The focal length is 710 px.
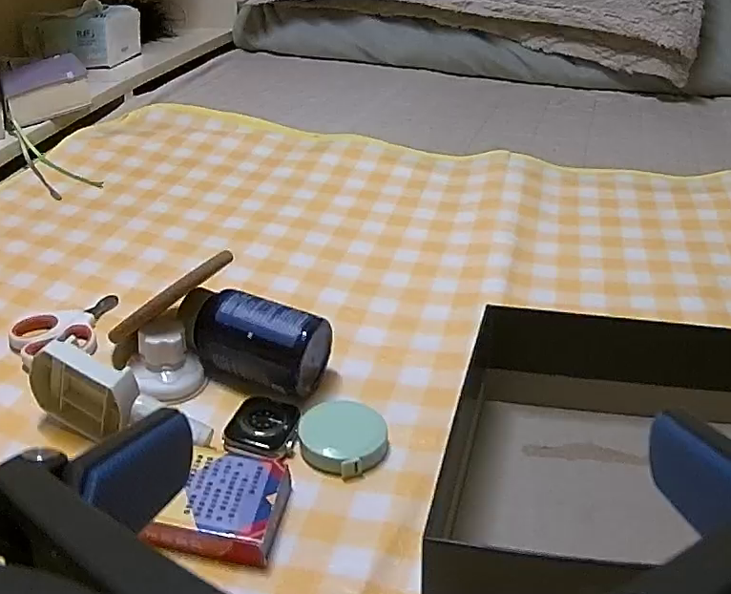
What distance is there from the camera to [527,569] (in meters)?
0.25

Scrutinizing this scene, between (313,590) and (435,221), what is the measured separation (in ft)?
1.31

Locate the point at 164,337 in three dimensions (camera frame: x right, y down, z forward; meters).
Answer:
(-0.120, 0.025, 0.414)

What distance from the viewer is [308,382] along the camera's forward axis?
0.42m

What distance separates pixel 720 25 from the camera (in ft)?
3.02

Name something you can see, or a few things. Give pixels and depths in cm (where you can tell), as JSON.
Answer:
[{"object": "smooth yellow-checked cloth mat", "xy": [603, 235], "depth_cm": 60.7}, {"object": "glossy dark-blue metal can", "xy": [264, 345], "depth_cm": 41.5}, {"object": "matt black cardboard box", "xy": [641, 416]}]

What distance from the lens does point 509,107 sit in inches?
36.16

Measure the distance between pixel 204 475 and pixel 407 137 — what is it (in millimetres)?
559

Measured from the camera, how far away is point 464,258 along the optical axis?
0.58 m

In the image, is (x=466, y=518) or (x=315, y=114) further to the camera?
(x=315, y=114)

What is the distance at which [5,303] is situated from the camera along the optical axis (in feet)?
1.59

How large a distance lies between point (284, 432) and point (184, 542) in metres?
0.10

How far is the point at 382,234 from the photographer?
2.043 ft

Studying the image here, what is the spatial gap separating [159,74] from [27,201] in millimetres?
382

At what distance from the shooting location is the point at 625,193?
2.225 feet

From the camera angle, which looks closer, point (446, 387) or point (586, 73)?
point (446, 387)

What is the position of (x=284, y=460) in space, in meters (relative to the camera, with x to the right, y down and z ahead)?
(-0.045, 0.091, 0.386)

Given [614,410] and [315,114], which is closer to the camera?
[614,410]
